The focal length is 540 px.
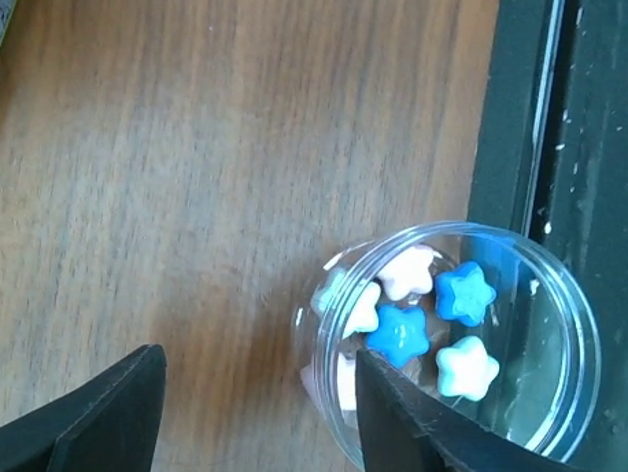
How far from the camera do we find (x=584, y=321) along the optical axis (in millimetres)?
218

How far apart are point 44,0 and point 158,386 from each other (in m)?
0.147

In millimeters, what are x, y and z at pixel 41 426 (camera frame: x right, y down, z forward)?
(-45, 32, 85)

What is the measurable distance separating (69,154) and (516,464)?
176 mm

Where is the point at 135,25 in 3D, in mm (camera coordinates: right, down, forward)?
(-66, -77, 198)

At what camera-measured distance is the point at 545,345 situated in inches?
8.71

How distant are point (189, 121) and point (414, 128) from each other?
8.8 cm

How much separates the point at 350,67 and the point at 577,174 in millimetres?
105

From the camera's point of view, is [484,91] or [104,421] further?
[484,91]

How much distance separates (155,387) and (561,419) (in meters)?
0.167

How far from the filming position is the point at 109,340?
189 mm

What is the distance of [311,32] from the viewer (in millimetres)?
212

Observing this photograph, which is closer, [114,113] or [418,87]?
[114,113]

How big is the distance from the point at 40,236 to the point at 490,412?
0.187m

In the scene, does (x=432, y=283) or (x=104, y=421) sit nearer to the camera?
(x=104, y=421)

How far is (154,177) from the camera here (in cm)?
19.6

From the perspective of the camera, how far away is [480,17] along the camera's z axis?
0.748ft

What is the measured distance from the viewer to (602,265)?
0.749 ft

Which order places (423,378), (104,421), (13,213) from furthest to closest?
(423,378) > (13,213) > (104,421)

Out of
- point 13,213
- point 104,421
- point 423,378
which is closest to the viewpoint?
point 104,421

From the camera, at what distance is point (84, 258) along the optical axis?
189 millimetres

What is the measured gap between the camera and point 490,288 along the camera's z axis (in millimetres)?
209

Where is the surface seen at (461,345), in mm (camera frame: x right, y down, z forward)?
(56, 42, 206)
